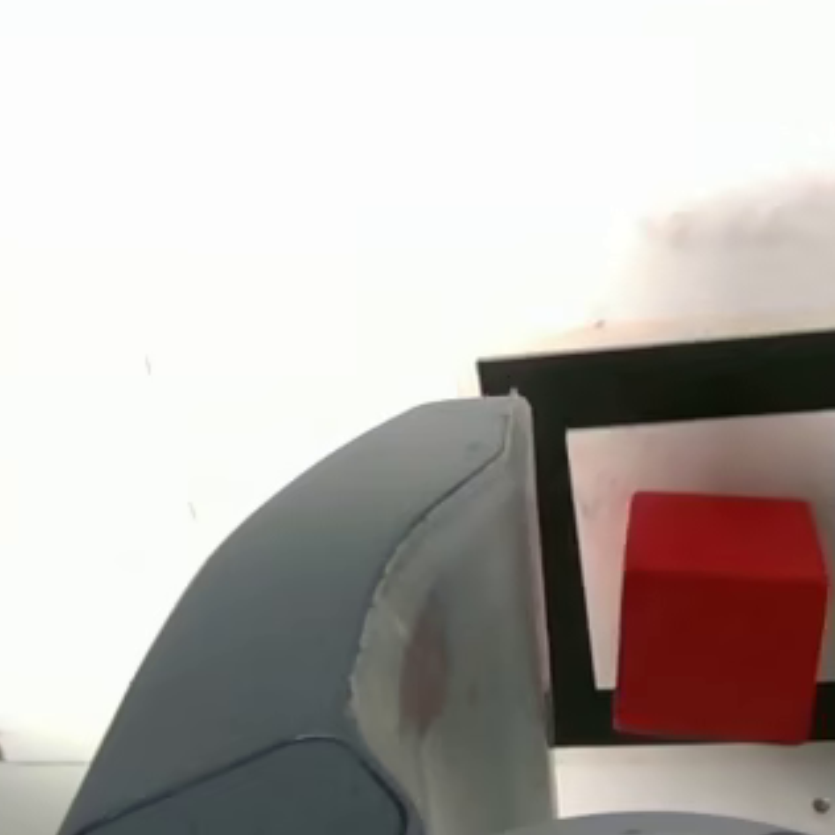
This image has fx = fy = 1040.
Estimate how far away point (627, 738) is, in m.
0.268
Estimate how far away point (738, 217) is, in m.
0.210
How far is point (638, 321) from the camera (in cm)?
22.2
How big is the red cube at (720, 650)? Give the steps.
True size ~ 5.3 cm
Endpoints: (715, 738), (731, 498)
Apparent size = sqrt((731 - 715)**2 + (738 - 498)**2) = 241 px
